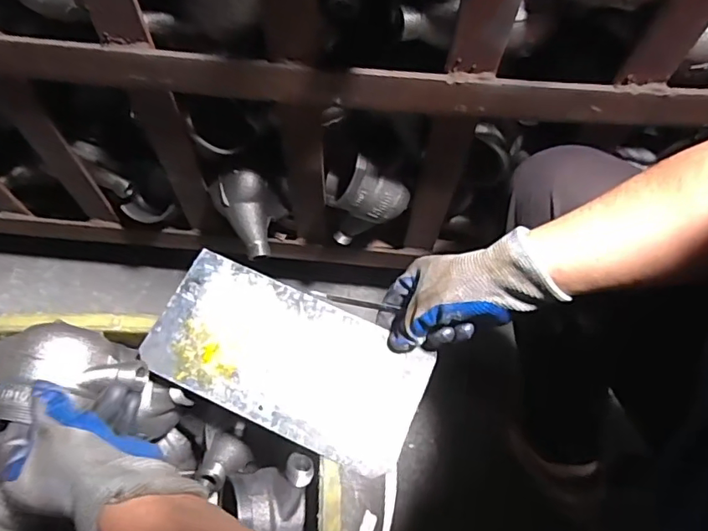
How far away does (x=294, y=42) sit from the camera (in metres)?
0.406

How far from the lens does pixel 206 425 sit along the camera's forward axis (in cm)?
50.6

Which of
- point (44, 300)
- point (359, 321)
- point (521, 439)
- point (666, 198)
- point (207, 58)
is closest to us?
point (666, 198)

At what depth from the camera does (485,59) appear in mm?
396

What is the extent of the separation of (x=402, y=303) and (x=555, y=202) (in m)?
0.153

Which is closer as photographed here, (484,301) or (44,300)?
(484,301)

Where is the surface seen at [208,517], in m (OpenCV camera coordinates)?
(-0.084, 0.146, 0.303)

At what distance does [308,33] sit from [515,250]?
227 mm

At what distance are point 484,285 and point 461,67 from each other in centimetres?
16.9

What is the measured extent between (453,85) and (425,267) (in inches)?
5.87

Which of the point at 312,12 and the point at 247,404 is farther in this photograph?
the point at 247,404

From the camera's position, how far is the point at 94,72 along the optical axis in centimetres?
43.0

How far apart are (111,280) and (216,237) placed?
0.232 meters

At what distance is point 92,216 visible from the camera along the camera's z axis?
2.224 ft

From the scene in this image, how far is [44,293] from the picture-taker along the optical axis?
0.801 m

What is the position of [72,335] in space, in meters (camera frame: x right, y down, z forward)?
(-0.228, 0.057, 0.424)

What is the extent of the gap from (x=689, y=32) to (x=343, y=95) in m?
0.251

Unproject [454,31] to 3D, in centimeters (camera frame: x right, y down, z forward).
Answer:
(7.5, -17.5, 39.1)

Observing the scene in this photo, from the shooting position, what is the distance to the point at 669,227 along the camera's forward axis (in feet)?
1.148

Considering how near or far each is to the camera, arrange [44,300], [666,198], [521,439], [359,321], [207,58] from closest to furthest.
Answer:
[666,198] → [207,58] → [359,321] → [521,439] → [44,300]

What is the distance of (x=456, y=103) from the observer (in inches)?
16.88

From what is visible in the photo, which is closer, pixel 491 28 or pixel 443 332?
pixel 491 28

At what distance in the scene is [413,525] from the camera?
68.6 centimetres
